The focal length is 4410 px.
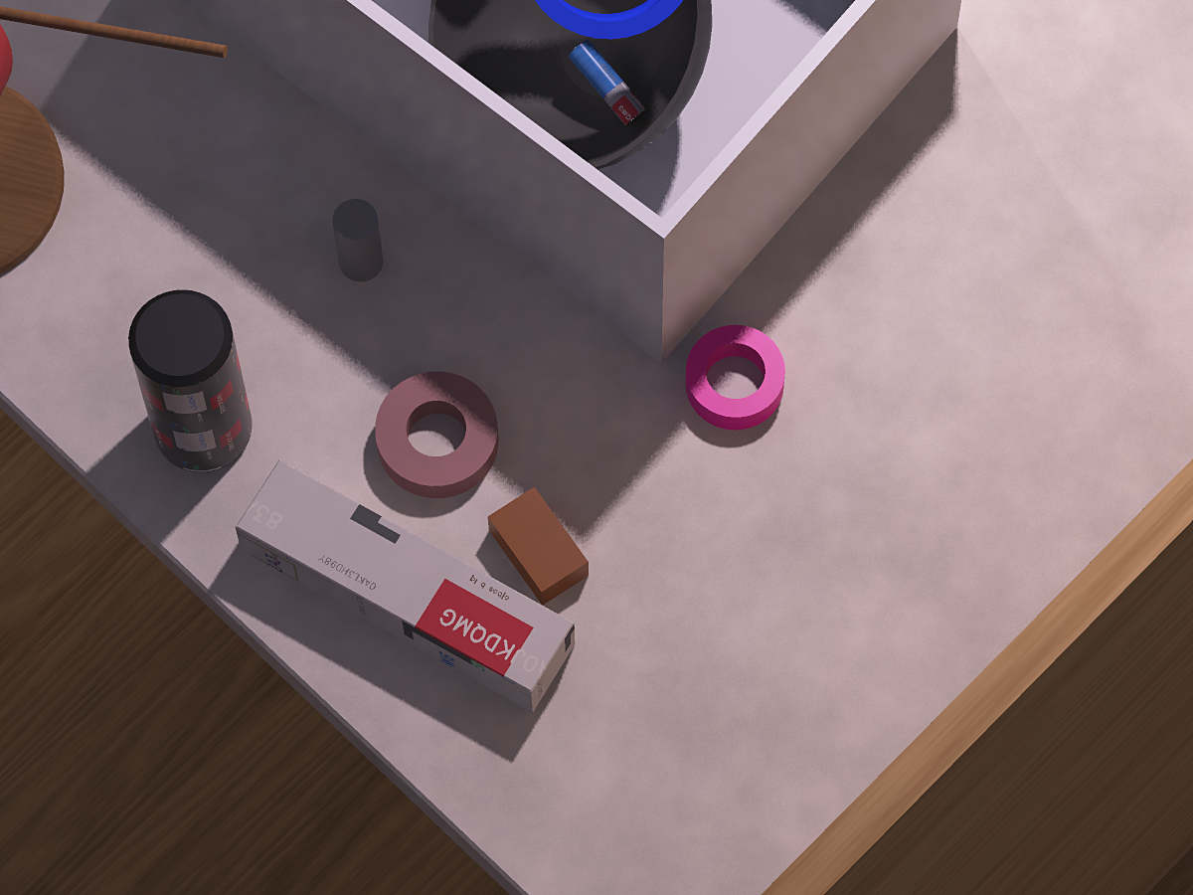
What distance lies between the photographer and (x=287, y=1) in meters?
2.33

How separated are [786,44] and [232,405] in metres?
0.39

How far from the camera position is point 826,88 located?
90.35 inches

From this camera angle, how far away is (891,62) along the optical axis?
2373 mm

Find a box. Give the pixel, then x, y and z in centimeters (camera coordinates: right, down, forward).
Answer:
(406, 586), at (-9.9, 7.2, 229.4)

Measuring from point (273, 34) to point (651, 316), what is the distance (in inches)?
10.41

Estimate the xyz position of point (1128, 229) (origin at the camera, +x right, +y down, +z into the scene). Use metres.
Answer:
(0.290, -0.119, 2.403)

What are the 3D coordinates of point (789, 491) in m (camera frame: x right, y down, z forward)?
(0.103, 0.024, 2.350)

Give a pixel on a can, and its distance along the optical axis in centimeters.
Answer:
(191,380), 223.3 centimeters

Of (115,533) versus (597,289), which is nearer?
(597,289)

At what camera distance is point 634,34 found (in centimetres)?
230.5

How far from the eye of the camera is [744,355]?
237.4 centimetres

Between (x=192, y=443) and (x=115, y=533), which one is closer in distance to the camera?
(x=192, y=443)

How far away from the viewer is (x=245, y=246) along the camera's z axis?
7.882 feet

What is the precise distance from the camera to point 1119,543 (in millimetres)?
2014

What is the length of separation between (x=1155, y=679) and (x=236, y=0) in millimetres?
615

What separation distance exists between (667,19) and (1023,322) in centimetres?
25.3

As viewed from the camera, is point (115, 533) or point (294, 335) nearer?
point (294, 335)

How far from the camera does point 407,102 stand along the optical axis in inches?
91.65
